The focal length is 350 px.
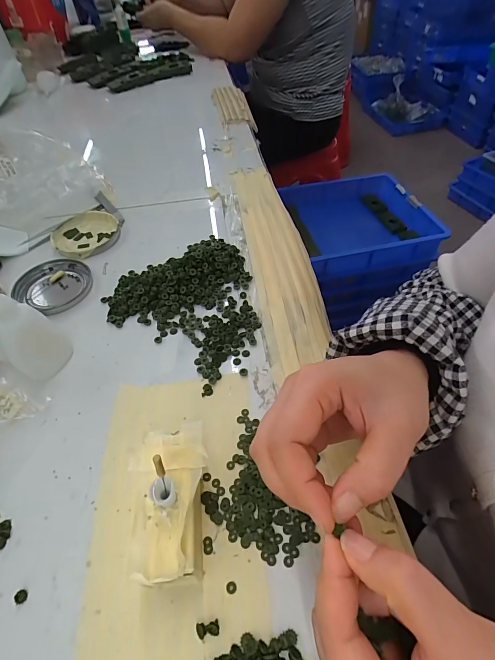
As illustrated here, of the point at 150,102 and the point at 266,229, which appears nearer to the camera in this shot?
the point at 266,229

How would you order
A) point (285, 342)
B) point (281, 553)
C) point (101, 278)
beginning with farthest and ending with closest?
1. point (101, 278)
2. point (285, 342)
3. point (281, 553)

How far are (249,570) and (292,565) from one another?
0.026 m

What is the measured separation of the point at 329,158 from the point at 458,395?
1272 mm

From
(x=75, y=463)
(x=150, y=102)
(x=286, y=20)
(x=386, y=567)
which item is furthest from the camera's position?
(x=286, y=20)

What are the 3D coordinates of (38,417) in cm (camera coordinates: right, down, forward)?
(-16.5, 6.9, 28.0)

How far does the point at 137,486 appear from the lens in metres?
0.217

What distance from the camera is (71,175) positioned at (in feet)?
1.638

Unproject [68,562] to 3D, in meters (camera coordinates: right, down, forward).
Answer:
(-0.111, 0.145, 0.220)

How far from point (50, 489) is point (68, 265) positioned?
0.250 meters

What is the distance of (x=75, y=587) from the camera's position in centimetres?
21.2

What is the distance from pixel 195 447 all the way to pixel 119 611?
0.099m

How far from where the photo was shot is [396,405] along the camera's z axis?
0.190 m

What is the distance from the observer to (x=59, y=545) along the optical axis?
226 millimetres

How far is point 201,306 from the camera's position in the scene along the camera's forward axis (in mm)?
352

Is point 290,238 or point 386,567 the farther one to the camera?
point 290,238

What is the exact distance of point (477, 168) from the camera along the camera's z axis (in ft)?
5.469

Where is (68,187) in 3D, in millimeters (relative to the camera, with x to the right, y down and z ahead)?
(-248, -198, 491)

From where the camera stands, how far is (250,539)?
0.223 metres

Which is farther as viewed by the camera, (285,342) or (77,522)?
(285,342)

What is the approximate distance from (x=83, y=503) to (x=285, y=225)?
0.348 meters

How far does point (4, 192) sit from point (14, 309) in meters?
0.254

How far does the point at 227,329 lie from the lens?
328 millimetres
